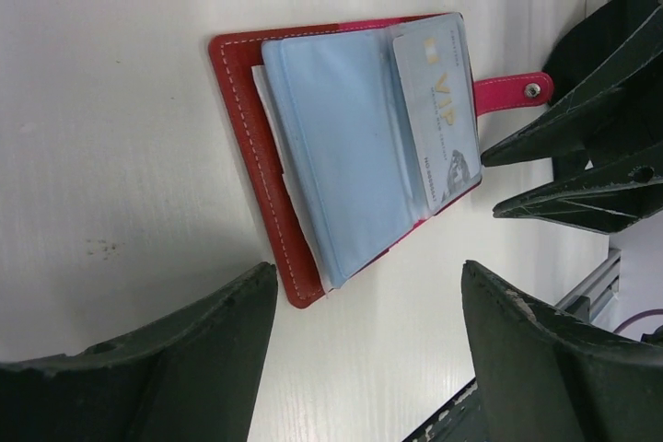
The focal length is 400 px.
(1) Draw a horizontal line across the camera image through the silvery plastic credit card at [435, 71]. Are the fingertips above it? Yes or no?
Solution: No.
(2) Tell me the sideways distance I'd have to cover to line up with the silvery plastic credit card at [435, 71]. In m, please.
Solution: For the silvery plastic credit card at [435, 71]: 0.034 meters to the right.
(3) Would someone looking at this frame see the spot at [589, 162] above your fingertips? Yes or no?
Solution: Yes.
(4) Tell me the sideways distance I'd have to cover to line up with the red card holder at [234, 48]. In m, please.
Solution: For the red card holder at [234, 48]: 0.044 meters to the left.
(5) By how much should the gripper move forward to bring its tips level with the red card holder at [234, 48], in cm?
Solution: Approximately 4.8 centimeters.
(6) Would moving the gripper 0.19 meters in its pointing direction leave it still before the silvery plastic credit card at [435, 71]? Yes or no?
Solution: no
